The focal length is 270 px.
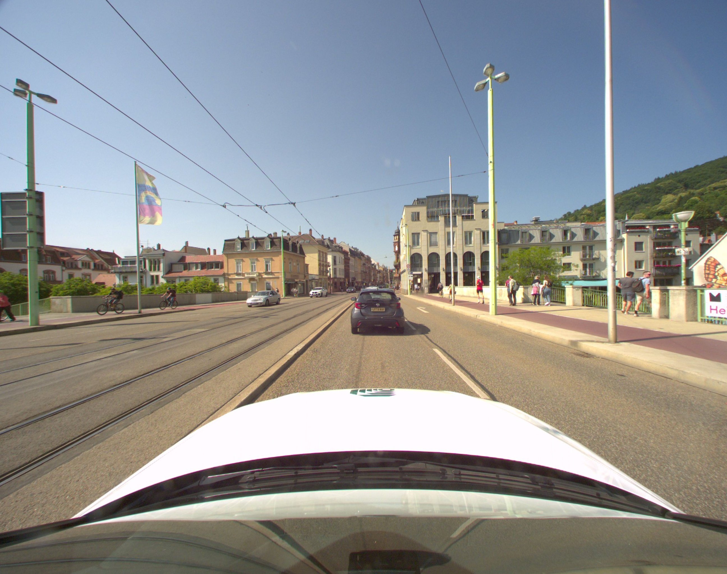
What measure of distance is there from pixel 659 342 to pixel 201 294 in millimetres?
34447

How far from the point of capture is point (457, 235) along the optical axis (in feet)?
146

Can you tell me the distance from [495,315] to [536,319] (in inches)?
70.7

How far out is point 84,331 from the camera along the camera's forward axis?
11271mm

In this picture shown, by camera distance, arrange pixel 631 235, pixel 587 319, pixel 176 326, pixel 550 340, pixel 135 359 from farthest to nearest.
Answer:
1. pixel 631 235
2. pixel 176 326
3. pixel 587 319
4. pixel 550 340
5. pixel 135 359

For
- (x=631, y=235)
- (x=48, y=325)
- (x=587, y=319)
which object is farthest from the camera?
(x=631, y=235)

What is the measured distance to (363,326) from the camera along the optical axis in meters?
8.38

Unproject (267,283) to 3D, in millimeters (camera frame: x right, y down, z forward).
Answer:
(-17921, -313, 48197)

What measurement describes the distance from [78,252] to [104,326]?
90336mm

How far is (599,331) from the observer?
7372 millimetres

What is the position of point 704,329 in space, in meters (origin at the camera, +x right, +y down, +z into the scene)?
(8.73, 1.14, 7.08)

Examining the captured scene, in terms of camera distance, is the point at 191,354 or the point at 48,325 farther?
the point at 48,325

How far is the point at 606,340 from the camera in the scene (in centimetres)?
631

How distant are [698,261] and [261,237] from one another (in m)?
65.1

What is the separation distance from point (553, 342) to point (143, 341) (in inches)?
452

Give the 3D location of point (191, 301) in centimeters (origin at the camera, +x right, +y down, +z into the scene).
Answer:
(-1854, 164, 2845)

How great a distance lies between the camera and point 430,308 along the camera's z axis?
18915 mm

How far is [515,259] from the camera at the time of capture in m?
37.0

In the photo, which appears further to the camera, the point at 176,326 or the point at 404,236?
the point at 404,236

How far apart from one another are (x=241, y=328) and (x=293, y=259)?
4434 centimetres

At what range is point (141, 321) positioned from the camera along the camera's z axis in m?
14.8

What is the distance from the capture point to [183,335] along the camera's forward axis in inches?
350

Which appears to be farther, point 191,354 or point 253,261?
point 253,261
